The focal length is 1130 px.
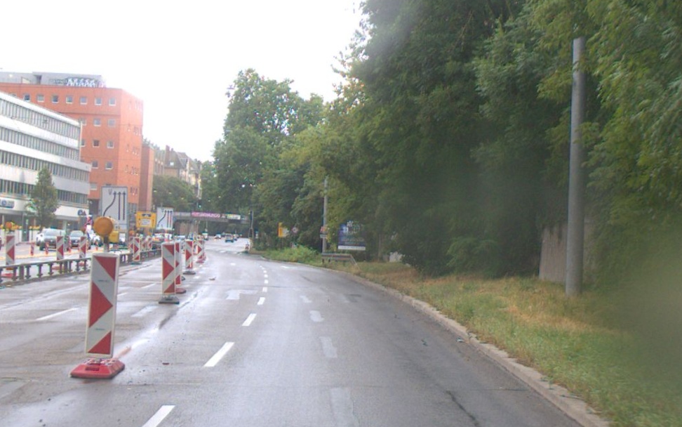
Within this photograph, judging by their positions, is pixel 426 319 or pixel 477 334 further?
pixel 426 319

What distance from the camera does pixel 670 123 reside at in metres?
10.9

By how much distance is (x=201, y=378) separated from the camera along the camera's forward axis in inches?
490

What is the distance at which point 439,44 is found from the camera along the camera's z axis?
3185 centimetres

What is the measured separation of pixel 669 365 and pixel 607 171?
8334 mm

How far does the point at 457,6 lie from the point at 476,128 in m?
3.69

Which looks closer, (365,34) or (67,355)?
(67,355)

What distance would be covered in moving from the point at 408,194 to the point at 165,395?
25.8 m

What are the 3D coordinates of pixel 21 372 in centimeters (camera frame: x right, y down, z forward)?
(-356, 169, 1272)

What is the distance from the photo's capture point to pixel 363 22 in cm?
3627

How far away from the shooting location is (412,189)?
37142mm

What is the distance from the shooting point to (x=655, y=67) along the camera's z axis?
42.5 ft

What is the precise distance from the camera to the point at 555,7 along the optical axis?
20749 millimetres

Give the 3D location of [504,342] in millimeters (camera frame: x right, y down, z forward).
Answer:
(2233, 1674, 15373)

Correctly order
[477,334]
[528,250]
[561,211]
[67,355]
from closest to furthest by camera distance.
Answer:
1. [67,355]
2. [477,334]
3. [561,211]
4. [528,250]

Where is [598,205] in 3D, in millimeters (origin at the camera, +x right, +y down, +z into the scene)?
(5505, -170, 24056)

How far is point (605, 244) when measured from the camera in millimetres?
23299

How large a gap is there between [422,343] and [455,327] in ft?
7.58

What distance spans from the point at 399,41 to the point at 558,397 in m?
25.9

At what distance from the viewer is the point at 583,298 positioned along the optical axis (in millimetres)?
23018

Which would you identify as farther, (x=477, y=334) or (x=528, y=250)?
(x=528, y=250)

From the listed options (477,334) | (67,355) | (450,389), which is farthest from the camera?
(477,334)

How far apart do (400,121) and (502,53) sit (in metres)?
9.31
